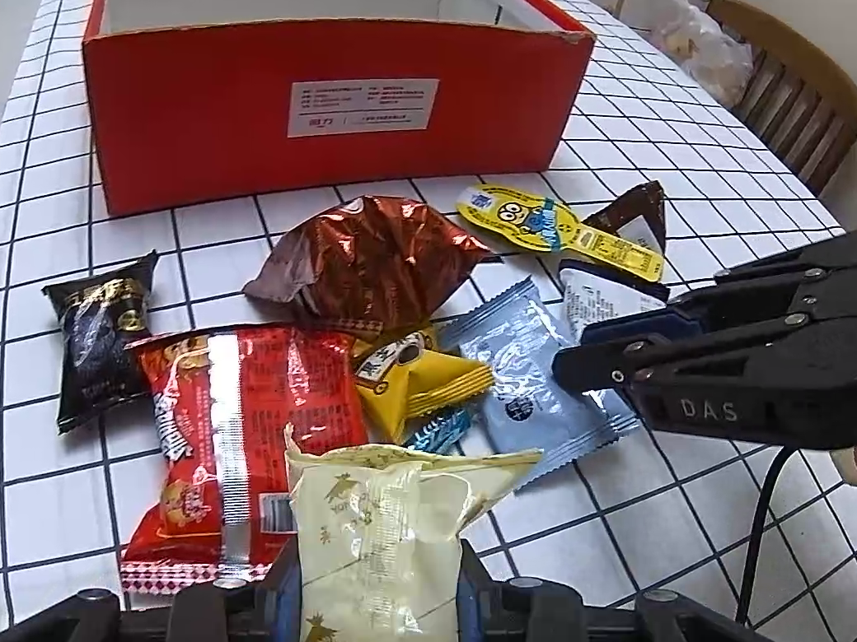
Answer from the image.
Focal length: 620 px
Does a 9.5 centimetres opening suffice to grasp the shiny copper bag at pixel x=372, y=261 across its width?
yes
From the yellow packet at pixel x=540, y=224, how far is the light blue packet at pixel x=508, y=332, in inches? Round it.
It comes to 4 inches.
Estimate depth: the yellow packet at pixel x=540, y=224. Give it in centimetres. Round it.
The camera is 33 centimetres from the yellow packet at pixel x=540, y=224.
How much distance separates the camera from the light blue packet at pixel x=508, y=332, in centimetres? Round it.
Around 27 centimetres.
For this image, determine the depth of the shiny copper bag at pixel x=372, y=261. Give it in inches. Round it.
Roughly 10 inches.
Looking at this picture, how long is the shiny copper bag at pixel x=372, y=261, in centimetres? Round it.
Maybe 8 centimetres.
